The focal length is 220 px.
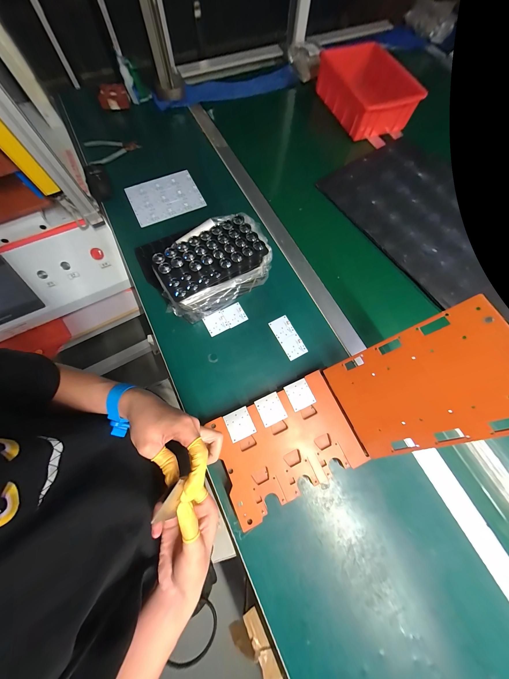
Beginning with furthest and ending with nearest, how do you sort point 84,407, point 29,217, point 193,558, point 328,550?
point 29,217, point 328,550, point 84,407, point 193,558

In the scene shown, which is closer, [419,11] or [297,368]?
[297,368]

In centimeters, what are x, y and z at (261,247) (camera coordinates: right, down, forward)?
(1.3, -16.8, 39.7)

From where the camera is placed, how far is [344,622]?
0.330m

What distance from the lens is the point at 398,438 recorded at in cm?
32.9

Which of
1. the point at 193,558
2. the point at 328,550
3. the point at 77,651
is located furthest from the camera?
the point at 328,550

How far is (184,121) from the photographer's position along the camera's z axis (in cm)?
67.0

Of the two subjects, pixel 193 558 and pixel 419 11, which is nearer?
pixel 193 558

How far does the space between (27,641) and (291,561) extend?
0.332 meters

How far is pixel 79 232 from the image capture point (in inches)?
22.15

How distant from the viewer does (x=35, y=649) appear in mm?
150

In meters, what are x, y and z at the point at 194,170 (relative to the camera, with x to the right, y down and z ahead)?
(-0.179, -0.500, 0.644)

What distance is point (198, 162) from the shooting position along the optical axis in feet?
2.107

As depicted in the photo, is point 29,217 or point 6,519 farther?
point 29,217

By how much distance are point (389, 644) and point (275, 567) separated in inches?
7.53

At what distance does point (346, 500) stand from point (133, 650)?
1.074 ft

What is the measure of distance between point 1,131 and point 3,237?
10.32 inches

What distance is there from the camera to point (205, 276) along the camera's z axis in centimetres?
39.8

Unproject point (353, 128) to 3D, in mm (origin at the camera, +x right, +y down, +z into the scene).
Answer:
(280, -600, 619)

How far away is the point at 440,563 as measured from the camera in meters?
0.352

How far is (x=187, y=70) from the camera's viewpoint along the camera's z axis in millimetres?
741

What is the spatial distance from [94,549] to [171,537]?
105 millimetres

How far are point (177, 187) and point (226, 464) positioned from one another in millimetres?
668
